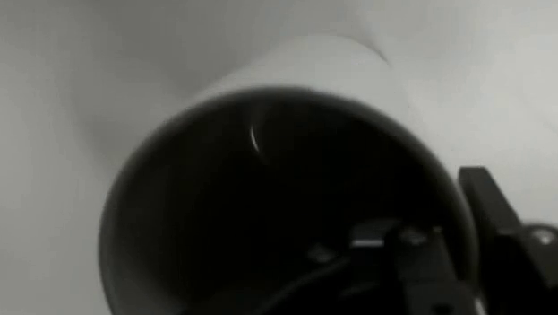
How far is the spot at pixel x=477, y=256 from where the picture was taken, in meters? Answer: It's about 0.139 m away.
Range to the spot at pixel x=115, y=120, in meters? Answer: Estimated at 0.274 m.
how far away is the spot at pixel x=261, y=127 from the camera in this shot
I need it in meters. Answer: Estimated at 0.252 m.
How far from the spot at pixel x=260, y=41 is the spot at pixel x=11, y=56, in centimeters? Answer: approx 10.0 cm
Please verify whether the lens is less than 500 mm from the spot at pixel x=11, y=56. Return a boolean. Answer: true
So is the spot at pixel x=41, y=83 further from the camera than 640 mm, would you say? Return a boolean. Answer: false
